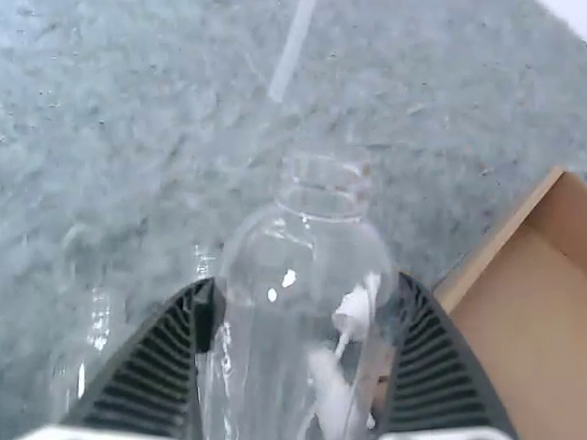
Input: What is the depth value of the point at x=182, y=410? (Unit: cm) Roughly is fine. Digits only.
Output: 9
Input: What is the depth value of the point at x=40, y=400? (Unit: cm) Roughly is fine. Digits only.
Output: 22
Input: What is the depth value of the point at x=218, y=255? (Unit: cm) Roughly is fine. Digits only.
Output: 25
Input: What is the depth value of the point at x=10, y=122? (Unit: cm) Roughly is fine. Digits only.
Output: 27
